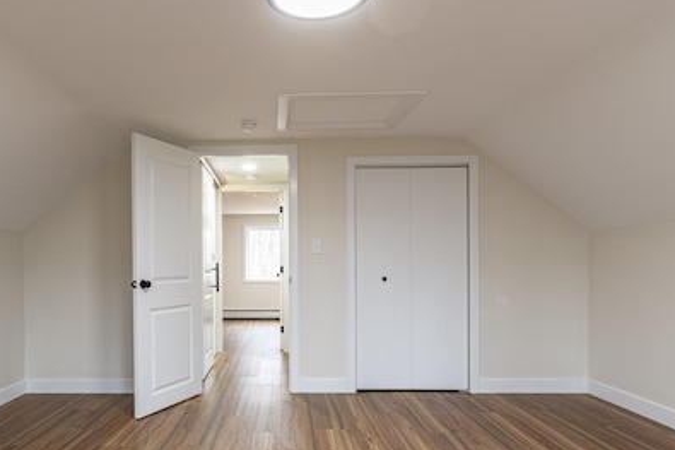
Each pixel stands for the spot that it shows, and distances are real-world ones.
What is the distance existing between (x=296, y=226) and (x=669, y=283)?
2.53m

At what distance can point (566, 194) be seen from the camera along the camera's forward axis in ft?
12.4

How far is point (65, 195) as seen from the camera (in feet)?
11.3

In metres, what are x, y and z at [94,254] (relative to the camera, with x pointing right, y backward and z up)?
(-2.06, -3.46, -0.24)

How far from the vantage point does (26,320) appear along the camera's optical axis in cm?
329

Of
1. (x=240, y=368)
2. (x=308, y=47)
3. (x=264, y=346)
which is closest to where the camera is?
(x=308, y=47)

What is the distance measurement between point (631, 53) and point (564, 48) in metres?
0.26

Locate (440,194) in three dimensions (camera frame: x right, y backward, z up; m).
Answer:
(0.80, -4.01, 0.23)

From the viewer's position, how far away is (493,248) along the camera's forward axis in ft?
13.1

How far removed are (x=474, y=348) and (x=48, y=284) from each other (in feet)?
11.9

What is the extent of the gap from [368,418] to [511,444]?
0.88 metres

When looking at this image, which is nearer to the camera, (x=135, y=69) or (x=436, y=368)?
(x=135, y=69)

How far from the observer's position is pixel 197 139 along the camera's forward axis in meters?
3.62

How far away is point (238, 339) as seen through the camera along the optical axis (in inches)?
252

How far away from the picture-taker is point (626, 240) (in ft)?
12.1

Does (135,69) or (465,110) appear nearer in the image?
(135,69)

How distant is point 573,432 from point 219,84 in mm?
3059

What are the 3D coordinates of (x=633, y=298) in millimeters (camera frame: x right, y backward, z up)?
(2045, -3595, -561)

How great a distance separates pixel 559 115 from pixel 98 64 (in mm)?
2669

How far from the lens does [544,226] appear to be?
4.05 metres

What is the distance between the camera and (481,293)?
394 centimetres

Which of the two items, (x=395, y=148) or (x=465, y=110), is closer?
(x=465, y=110)

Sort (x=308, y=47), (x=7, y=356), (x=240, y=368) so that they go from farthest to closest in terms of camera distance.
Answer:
1. (x=240, y=368)
2. (x=7, y=356)
3. (x=308, y=47)
